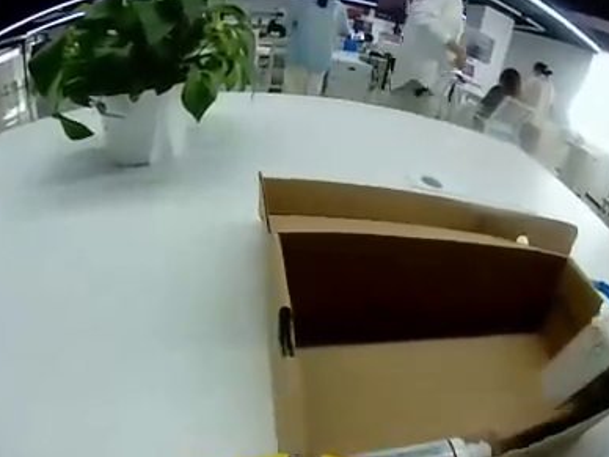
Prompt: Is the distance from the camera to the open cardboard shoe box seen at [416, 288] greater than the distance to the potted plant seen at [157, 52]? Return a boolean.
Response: false

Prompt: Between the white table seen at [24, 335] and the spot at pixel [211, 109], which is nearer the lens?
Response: the white table seen at [24, 335]

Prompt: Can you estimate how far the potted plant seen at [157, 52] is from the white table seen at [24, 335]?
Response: 357mm

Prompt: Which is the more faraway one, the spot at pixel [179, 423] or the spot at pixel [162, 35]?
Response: the spot at pixel [162, 35]

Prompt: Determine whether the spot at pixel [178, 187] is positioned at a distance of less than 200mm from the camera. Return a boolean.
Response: false

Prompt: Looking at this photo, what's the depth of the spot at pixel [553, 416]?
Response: 191mm

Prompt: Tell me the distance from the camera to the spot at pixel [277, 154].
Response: 548mm

